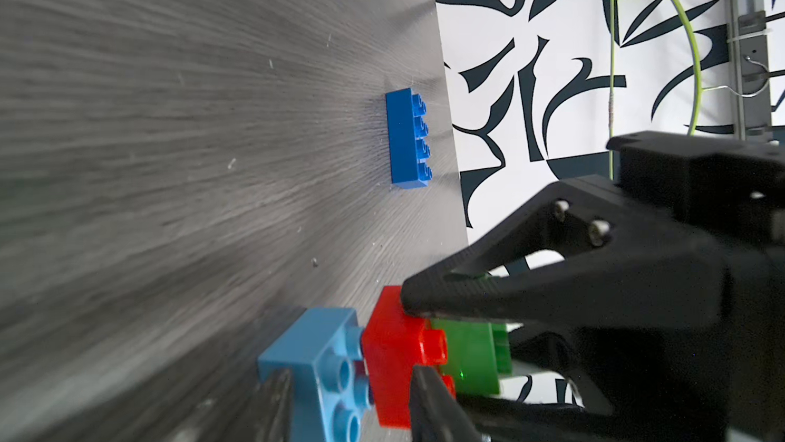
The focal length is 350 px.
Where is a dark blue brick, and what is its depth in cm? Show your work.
Location: (406, 140)
Endpoints: (405, 89), (412, 188)
Apparent span = √((412 − 405)² + (188 − 89)²) = 99 px
Actual span ≈ 6.5 cm
Depth = focal length × actual span ÷ apparent span = 350 × 6.5 ÷ 99 = 23.0 cm
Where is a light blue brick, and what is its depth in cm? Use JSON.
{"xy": [317, 376], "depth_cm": 9.2}
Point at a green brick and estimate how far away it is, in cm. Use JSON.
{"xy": [471, 360], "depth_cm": 10.8}
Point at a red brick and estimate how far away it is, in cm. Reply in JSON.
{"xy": [395, 355], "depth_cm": 10.1}
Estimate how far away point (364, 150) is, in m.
0.201
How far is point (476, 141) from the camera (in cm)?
67.6
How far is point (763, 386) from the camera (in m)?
0.081
